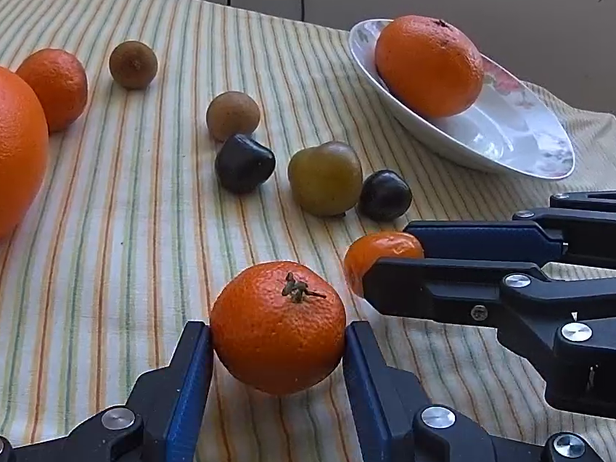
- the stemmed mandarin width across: 36 millimetres
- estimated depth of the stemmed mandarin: 105 millimetres
